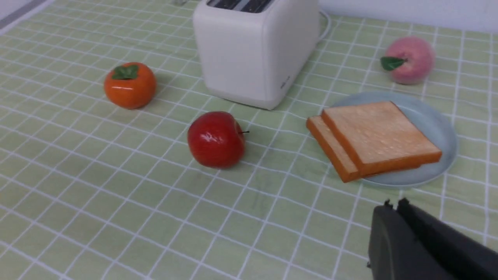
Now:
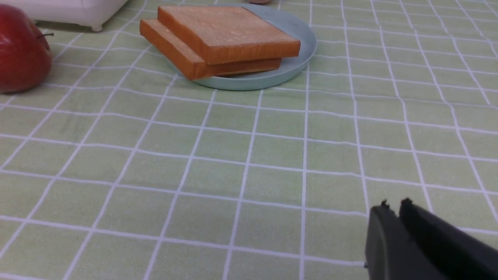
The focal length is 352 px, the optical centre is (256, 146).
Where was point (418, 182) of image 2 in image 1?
out of view
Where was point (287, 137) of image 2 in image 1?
hidden
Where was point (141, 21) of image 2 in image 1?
[308, 118]
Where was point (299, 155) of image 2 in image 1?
hidden
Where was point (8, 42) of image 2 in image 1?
[223, 142]
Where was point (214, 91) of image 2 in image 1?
[361, 186]
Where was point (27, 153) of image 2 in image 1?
[232, 223]
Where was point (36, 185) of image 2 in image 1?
[240, 252]
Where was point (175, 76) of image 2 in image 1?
[329, 164]
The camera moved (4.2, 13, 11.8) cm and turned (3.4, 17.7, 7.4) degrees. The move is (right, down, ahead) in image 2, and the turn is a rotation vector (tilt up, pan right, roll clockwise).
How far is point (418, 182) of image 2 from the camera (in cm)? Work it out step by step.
Match in image 1: out of view, so can't triangulate
Estimated depth ~ 28.8 cm
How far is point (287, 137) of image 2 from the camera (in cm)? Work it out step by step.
Match in image 1: hidden, so can't triangulate
Estimated depth ~ 32.2 cm
